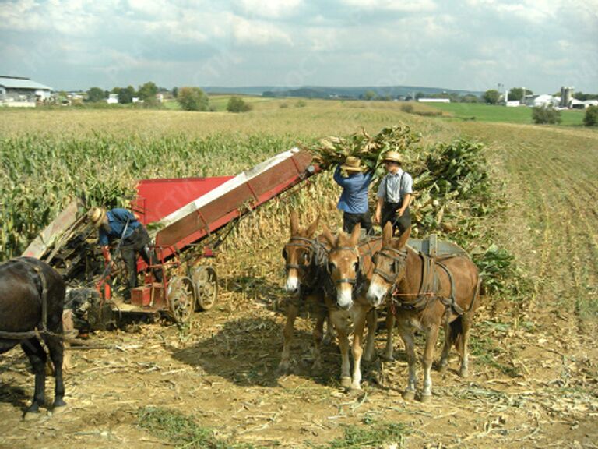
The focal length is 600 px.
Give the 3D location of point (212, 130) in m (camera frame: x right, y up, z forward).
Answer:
(-4.69, 5.12, 32.84)

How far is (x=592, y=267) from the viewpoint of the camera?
40.9 feet

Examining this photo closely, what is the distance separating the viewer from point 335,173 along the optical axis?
33.0 ft

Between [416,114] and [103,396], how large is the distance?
6227 centimetres

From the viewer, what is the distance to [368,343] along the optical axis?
824cm

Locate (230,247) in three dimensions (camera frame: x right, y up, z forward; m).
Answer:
(-1.57, -0.52, 13.73)

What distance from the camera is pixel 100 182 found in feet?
39.9

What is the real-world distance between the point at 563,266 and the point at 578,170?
66.3ft

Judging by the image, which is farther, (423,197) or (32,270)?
(423,197)

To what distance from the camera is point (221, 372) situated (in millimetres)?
8031

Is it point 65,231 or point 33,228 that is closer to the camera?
point 65,231

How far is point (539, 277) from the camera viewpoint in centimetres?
1147

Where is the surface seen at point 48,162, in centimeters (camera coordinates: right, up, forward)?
(-668, 165, 1606)

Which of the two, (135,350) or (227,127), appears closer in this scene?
(135,350)

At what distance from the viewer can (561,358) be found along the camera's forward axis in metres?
8.18

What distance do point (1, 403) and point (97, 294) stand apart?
209cm

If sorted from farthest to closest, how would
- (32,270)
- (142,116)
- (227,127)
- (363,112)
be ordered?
1. (363,112)
2. (142,116)
3. (227,127)
4. (32,270)

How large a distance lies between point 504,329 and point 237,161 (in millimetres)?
11019

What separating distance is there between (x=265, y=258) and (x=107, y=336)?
442 centimetres

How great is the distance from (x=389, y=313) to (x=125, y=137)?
18.3m

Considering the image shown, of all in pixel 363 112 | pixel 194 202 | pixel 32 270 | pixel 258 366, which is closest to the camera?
pixel 32 270

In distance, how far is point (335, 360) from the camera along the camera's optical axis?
8.40 meters

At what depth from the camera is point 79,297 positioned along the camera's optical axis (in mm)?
8719
